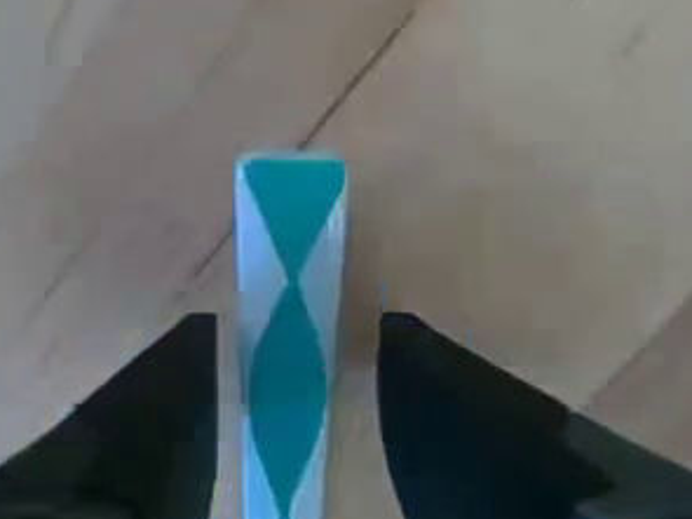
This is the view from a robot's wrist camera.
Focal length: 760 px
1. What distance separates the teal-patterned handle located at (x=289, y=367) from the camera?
Roughly 0.11 meters from the viewpoint.
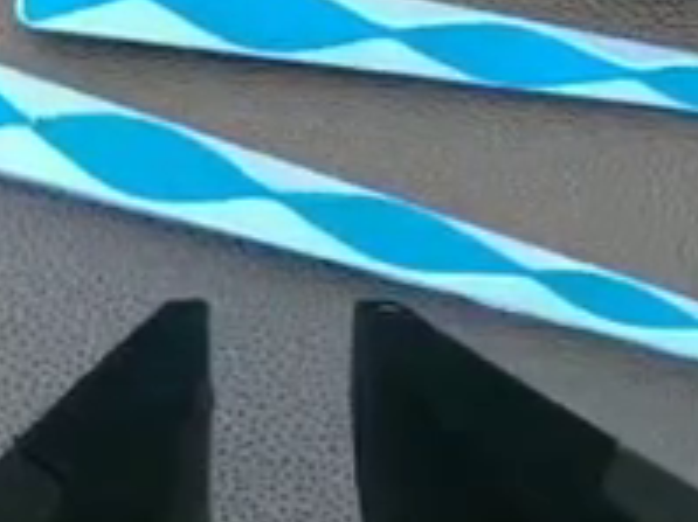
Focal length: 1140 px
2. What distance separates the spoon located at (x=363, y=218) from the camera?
Roughly 0.16 meters from the viewpoint.
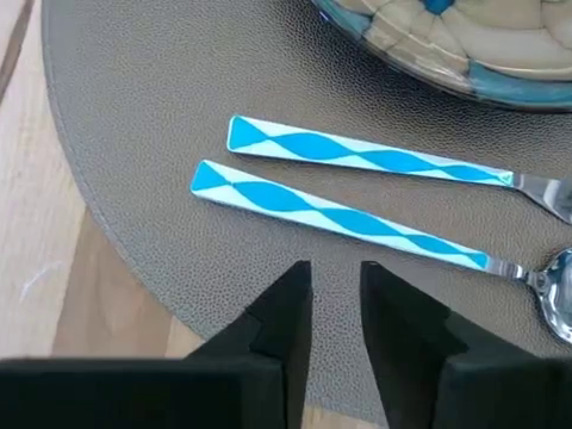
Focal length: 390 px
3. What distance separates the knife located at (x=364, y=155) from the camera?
Roughly 0.16 meters from the viewpoint.
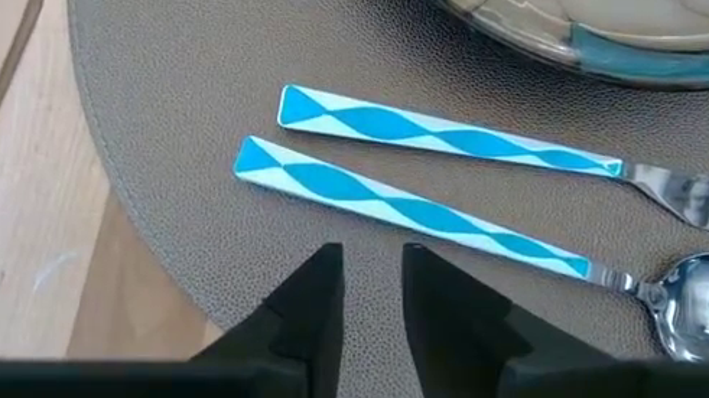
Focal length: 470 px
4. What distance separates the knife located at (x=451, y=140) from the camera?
Roughly 0.17 meters from the viewpoint.
